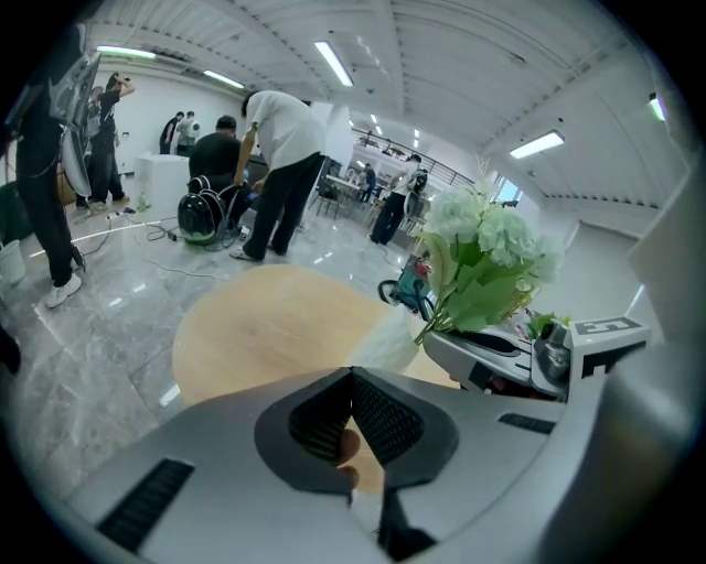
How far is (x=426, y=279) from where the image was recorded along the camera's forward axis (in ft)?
4.56

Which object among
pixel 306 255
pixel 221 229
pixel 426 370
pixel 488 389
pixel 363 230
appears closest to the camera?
pixel 488 389

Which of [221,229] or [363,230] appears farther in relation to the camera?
[363,230]

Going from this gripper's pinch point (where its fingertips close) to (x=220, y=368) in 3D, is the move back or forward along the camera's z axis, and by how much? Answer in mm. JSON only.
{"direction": "forward", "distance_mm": 103}

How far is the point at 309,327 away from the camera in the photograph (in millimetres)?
363

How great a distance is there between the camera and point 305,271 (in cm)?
54.1

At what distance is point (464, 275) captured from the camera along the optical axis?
131 millimetres

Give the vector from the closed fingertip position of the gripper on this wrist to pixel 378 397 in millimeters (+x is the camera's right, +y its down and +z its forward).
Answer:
(6, 7, -33)

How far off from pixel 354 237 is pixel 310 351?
103.42 inches

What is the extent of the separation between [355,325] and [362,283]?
3.885 ft

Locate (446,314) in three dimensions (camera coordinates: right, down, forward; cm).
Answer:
(9.4, 3.1, 15.3)

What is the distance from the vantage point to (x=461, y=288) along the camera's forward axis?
13.7 cm

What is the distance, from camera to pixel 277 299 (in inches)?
15.46

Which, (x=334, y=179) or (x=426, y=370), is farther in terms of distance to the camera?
(x=334, y=179)

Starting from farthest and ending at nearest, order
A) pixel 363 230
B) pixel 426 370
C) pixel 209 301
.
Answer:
pixel 363 230 → pixel 426 370 → pixel 209 301

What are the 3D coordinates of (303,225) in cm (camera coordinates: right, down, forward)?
(-67.6, -81.7, 221.3)

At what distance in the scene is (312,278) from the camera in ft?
1.73

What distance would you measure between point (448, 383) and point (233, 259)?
1496 millimetres

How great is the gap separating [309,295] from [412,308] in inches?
52.10

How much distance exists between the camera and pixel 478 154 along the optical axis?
2.48 m

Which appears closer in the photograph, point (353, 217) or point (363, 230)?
point (363, 230)

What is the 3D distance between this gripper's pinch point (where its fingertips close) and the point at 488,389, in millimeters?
107

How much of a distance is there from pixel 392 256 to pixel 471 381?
2.73m

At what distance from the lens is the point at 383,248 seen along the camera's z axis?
9.445 ft

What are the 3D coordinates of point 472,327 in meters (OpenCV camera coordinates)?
(0.117, 0.043, 0.139)

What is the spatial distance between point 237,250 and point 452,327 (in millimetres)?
1570

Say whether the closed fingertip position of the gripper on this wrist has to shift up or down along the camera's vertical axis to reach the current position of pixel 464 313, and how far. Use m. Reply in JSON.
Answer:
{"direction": "up", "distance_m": 0.024}
